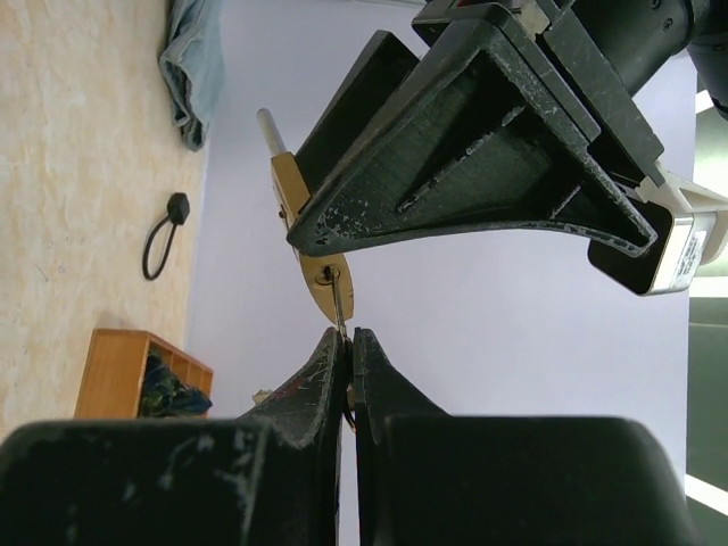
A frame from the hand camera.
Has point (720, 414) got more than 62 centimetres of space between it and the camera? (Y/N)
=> Y
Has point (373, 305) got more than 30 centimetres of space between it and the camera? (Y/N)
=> Y
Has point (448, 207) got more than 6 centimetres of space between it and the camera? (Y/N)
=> Y
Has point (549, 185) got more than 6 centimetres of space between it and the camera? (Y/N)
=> Y
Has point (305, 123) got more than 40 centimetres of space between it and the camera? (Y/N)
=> Y
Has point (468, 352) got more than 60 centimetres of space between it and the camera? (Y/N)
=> Y
